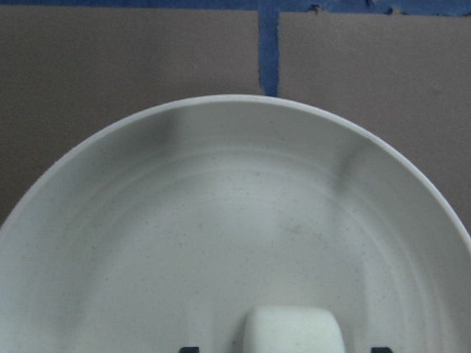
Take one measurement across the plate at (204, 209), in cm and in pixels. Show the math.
Real size ≈ 17.8 cm
Opposite edges: (5, 223), (461, 223)
Size in the image = 461 − 5 = 456 px
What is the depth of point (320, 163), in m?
0.17
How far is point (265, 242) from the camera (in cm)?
17.1
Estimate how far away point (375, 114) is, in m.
0.18
